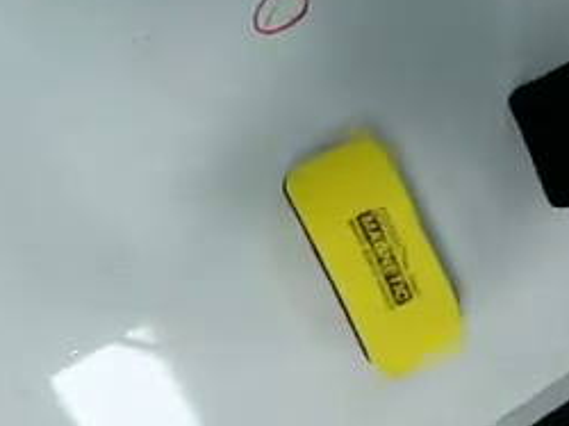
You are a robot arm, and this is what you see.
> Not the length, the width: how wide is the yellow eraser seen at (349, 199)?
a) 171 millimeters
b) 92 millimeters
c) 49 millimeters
c
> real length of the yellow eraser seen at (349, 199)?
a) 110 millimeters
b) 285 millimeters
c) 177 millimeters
a
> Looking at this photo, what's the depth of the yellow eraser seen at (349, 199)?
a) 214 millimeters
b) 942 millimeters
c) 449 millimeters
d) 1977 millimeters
a
